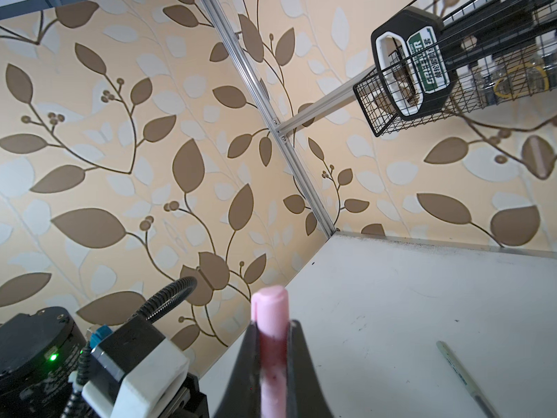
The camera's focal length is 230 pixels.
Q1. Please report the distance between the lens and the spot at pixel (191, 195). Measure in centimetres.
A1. 71.3

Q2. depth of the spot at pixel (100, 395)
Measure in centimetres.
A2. 13.5

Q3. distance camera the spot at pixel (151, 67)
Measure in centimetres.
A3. 65.5

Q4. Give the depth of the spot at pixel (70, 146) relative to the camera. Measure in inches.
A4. 22.3

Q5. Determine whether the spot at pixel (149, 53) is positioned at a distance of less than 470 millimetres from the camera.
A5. No.

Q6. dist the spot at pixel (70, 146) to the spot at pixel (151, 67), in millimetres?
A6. 296

